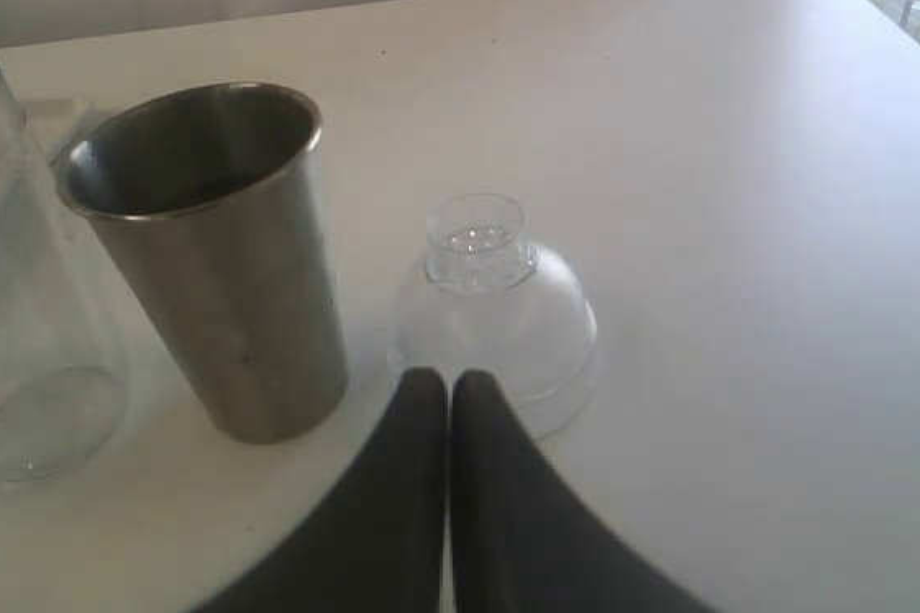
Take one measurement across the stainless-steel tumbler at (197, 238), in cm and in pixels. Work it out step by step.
Real size ≈ 13.3 cm
Edges: (182, 92), (217, 424)
Size in pixels = √((217 - 182)² + (424 - 92)²) = 334 px
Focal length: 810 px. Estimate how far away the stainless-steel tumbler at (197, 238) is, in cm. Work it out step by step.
Depth = focal length × real size / size in pixels = 810 × 13.3 / 334 = 32.3 cm
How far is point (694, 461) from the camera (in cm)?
30.1
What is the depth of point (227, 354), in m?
0.294
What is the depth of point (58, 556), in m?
0.305
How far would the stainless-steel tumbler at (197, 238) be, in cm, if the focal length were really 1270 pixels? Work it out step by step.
Depth = focal length × real size / size in pixels = 1270 × 13.3 / 334 = 50.6 cm
